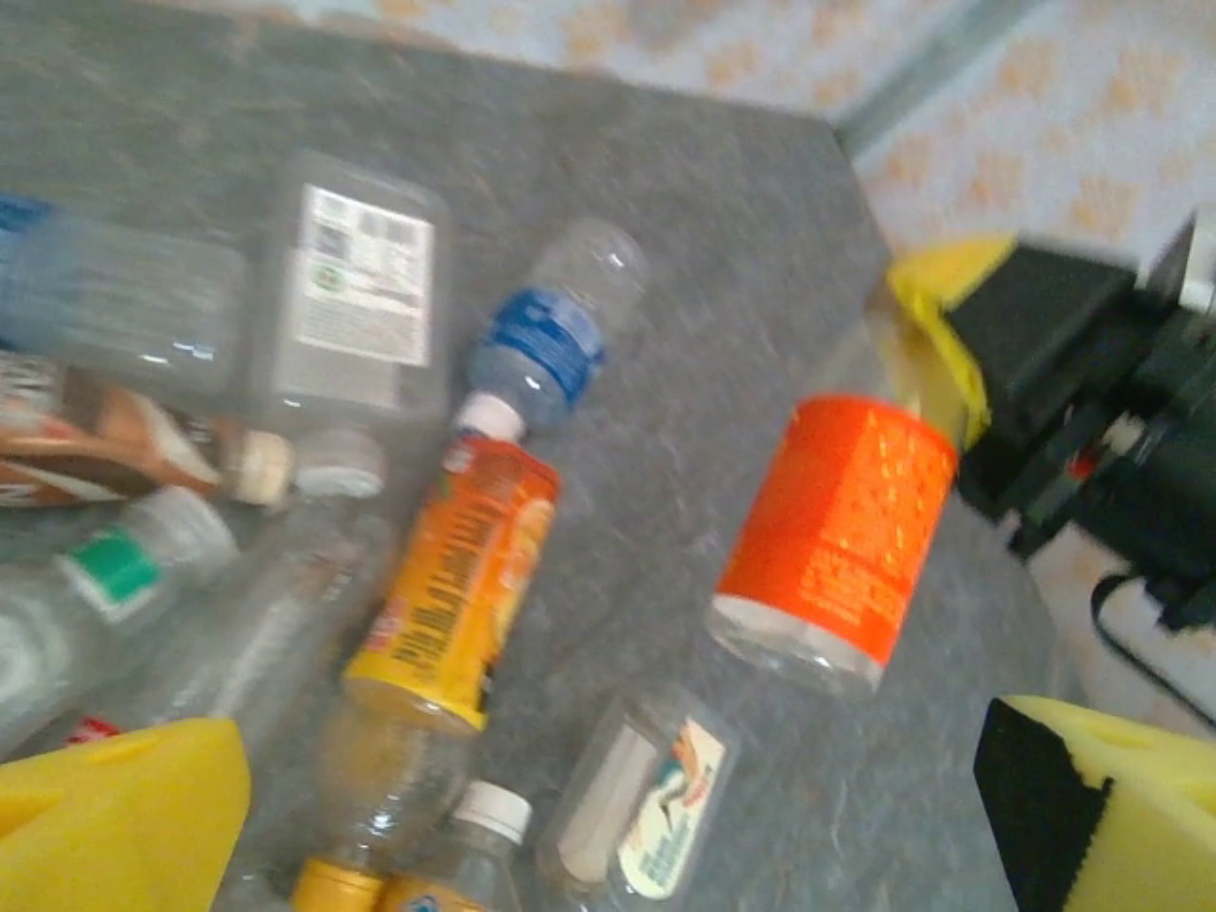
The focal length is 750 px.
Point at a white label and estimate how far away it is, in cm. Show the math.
Location: (365, 255)
Opposite edges: (296, 266), (429, 286)
Apparent span = √((429 − 296)² + (286 − 266)²) = 134 px
Real span ≈ 6.2 cm
Distance from the camera = focal length × real span ÷ apparent span = 750 × 6.2 ÷ 134 = 34.7 cm
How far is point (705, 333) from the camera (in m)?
0.545
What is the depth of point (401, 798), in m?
0.293
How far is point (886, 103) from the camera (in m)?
0.724
